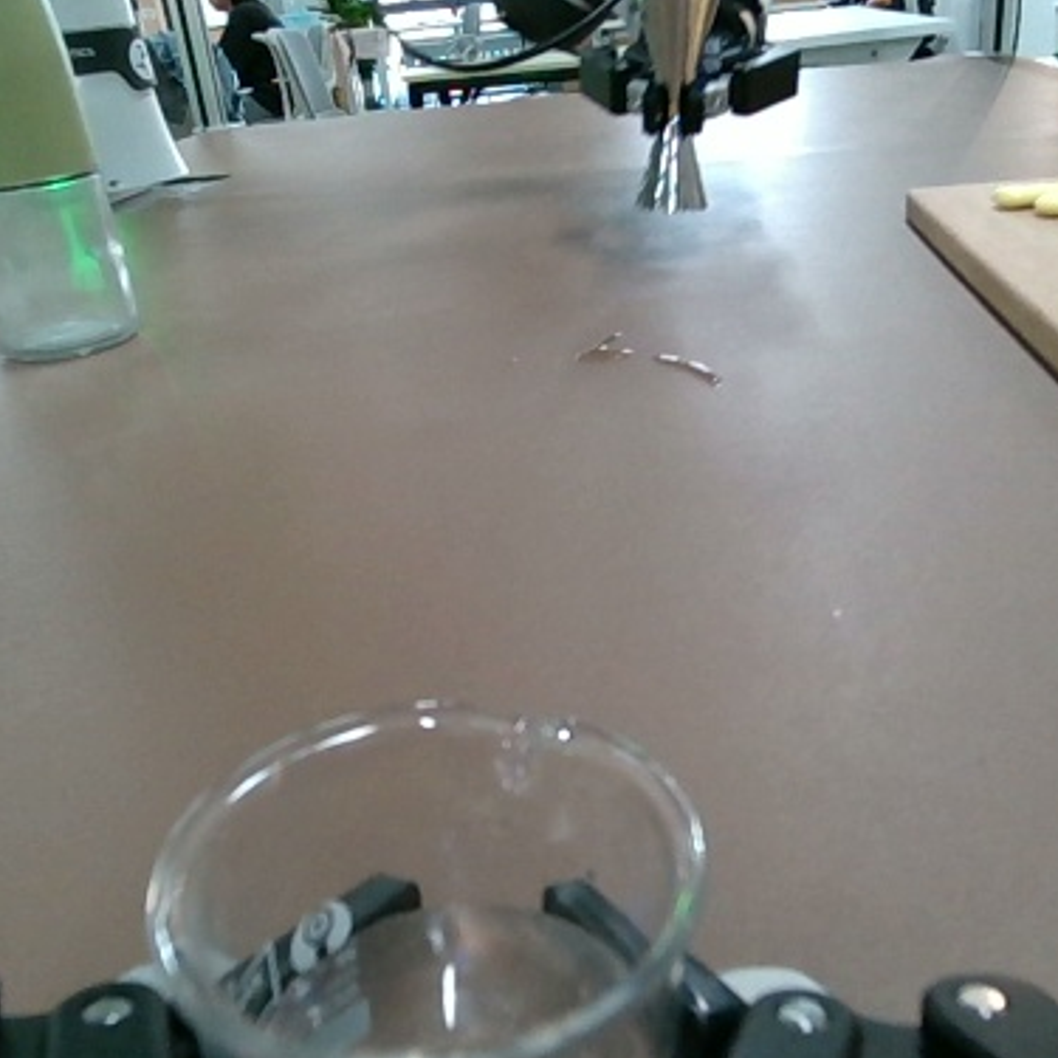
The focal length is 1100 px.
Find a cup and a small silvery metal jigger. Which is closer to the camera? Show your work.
Cup: at (410, 1017), depth ≈ 12.4 cm
Small silvery metal jigger: at (681, 1), depth ≈ 56.6 cm
Depths: 12.4 < 56.6
Closer to the camera: cup
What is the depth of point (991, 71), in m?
1.35
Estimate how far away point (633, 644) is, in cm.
25.6
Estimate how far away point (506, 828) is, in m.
0.18
